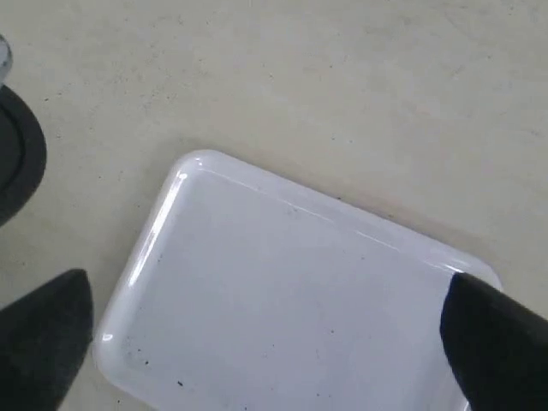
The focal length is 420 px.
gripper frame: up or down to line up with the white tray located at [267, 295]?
down
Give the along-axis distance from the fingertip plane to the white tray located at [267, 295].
17.1 centimetres
